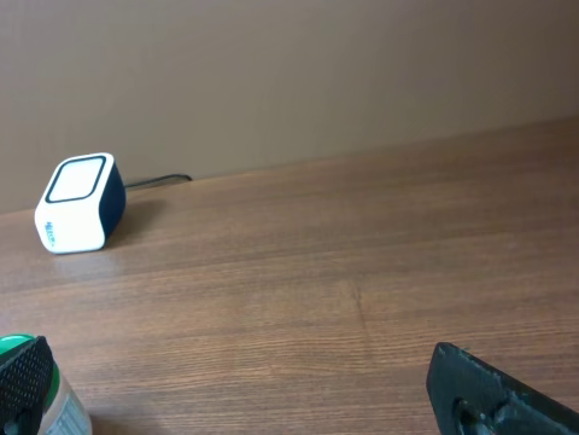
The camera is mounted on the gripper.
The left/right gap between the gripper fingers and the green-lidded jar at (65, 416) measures 10 centimetres left.
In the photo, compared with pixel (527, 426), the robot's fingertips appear higher.
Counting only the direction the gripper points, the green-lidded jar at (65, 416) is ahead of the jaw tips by 8 centimetres.
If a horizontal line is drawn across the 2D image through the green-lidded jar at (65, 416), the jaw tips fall above it.
